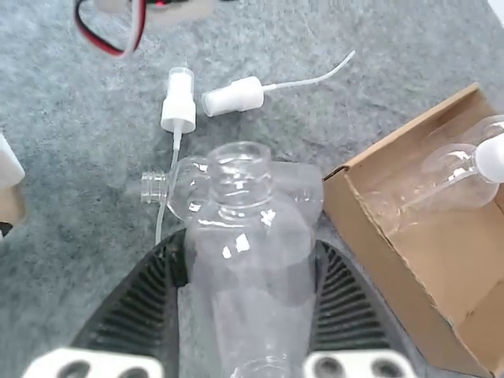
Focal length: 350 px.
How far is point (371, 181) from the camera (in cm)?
29.8
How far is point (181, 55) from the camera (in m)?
0.280
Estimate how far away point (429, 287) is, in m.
0.281
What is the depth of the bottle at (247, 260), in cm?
11.8
